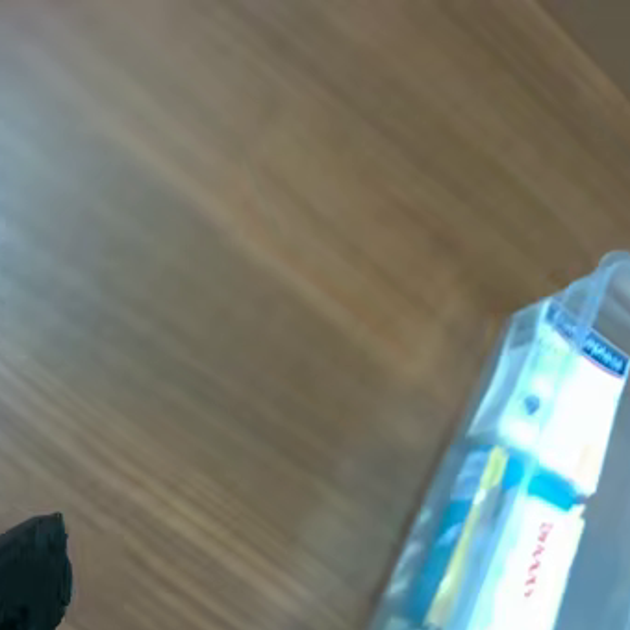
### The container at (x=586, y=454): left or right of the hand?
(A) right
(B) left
A

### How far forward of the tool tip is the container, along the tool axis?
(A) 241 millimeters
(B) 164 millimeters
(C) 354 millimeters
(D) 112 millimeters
A

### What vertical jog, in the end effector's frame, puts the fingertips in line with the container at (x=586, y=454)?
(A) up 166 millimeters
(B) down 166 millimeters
B

